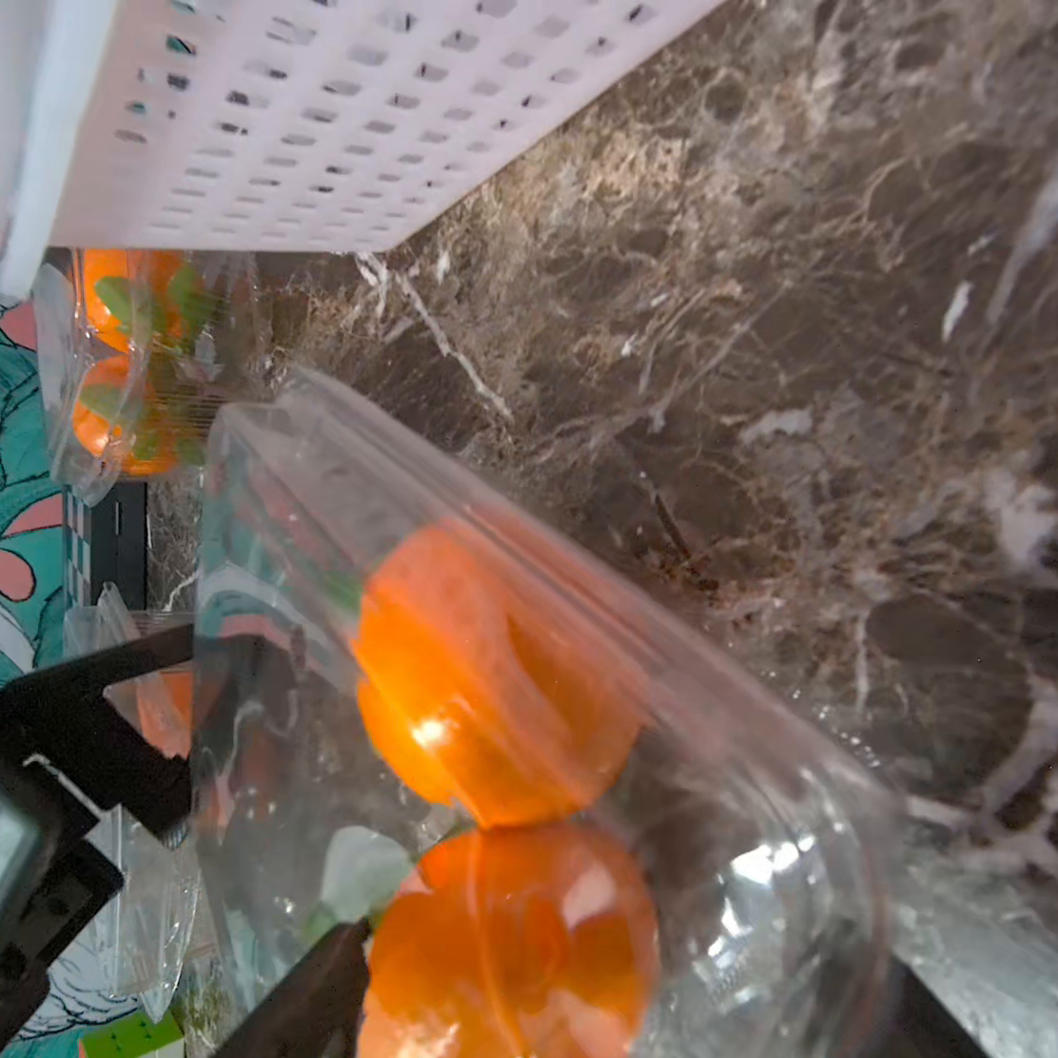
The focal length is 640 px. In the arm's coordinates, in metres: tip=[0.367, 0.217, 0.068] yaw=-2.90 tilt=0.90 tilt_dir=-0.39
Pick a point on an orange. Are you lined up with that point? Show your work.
Orange: pixel (506, 989)
Where the gripper would land if it went straight down: (782, 850)
Offset right in the picture ≈ -0.008 m
Offset up in the picture ≈ -0.004 m
Picture right, in the arm's axes = (cos(yaw), sin(yaw)) = (cos(-2.90), sin(-2.90)) = (-0.971, -0.239)
Picture up, in the arm's axes = (-sin(yaw), cos(yaw)) = (0.239, -0.971)
Move = offset right × picture right + offset up × picture up = -0.008 × (-0.971, -0.239) + (-0.004) × (0.239, -0.971) = (0.007, 0.006) m
New position = tip + move = (0.367, 0.217) + (0.007, 0.006) = (0.374, 0.223) m
Length of the move = √(0.007² + 0.006²) = 0.009 m
Lined up (within 0.02 m)? 0.009 < 0.02, so yes
